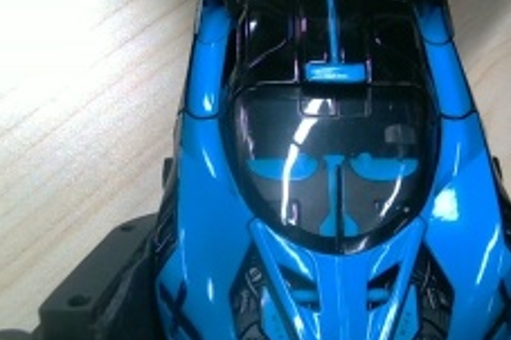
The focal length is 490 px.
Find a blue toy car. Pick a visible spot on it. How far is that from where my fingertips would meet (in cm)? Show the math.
Where the fingertips would meet: at (327, 246), depth ≈ 11.4 cm
Blue toy car: at (341, 257), depth ≈ 7.7 cm
Ahead = object depth − fingertip depth = 7.7 − 11.4 = -3.7 cm
Right of the fingertips ≈ -0.1 cm
Down from the fingertips ≈ -0.1 cm
Total distance = √(ahead² + right² + down²) = √((-3.7)² + (-0.1)² + (-0.1)²) = 3.7 cm
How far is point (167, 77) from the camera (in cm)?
14.1
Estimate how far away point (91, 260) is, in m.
0.075
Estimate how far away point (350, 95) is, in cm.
8.5
